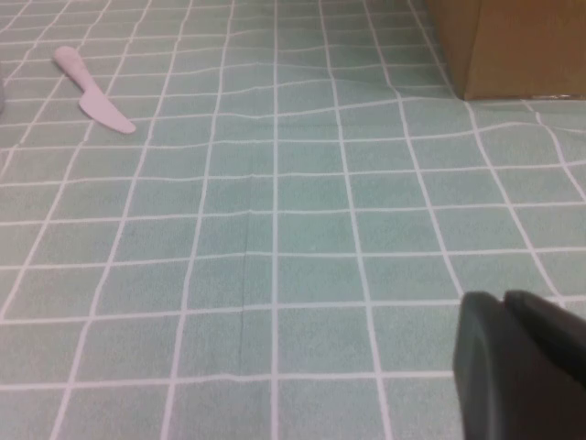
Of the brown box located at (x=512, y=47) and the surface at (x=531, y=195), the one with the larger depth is the brown box located at (x=512, y=47).
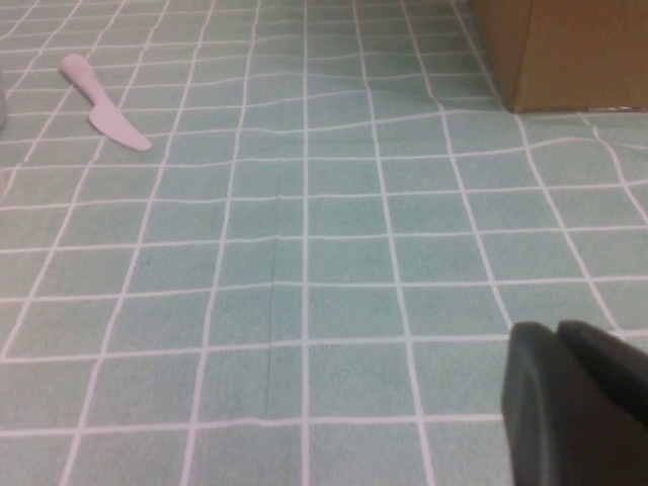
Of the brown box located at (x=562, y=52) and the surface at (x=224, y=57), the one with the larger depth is the surface at (x=224, y=57).
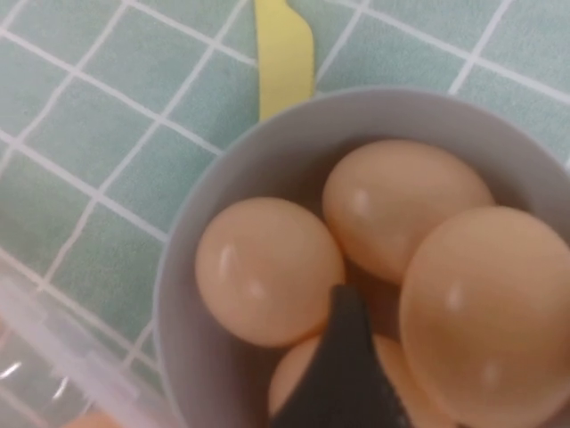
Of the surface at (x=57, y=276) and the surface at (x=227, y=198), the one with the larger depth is the surface at (x=57, y=276).
